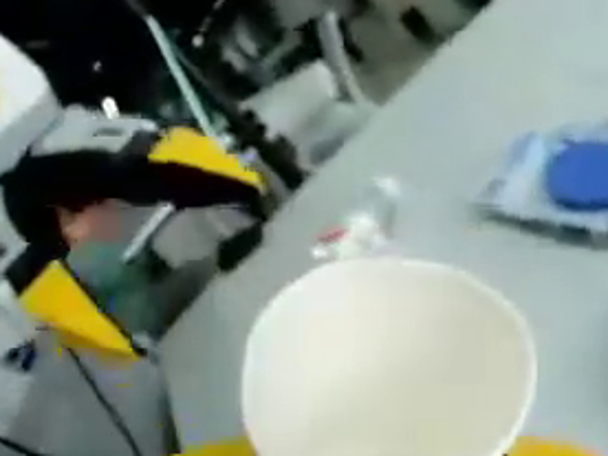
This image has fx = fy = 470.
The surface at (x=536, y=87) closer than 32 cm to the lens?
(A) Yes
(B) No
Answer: B
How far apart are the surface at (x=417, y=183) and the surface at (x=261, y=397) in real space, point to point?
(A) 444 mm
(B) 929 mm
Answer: A
